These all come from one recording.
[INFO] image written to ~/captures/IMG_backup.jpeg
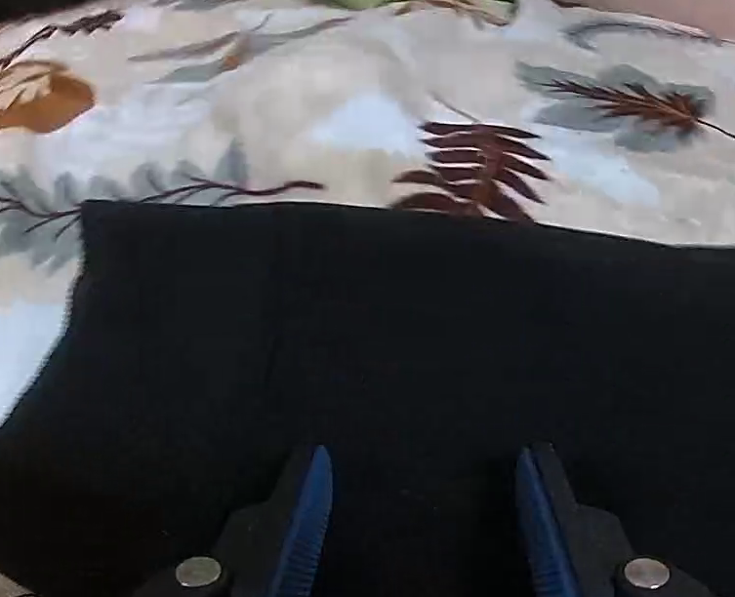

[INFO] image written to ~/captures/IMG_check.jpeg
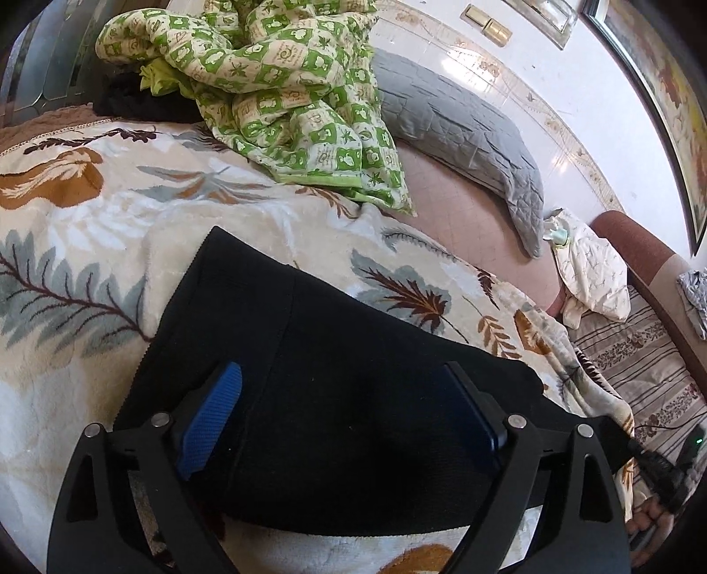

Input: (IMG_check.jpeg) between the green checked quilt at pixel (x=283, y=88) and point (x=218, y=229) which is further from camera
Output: the green checked quilt at pixel (x=283, y=88)
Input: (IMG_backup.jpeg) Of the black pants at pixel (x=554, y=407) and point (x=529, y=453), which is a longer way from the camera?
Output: the black pants at pixel (x=554, y=407)
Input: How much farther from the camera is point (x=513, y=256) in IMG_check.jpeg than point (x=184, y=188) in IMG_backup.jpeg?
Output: 14.0 in
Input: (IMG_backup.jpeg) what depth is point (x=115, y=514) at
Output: 4.5 in
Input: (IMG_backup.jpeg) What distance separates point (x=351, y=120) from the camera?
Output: 9.4 in
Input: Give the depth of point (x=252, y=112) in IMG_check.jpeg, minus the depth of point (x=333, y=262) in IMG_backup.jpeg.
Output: 6.6 in
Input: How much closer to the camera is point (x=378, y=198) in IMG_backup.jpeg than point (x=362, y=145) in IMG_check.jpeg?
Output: 6.9 in
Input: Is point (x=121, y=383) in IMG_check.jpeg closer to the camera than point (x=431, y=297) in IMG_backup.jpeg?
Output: yes
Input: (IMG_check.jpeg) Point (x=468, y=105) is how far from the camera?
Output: 18.0 in
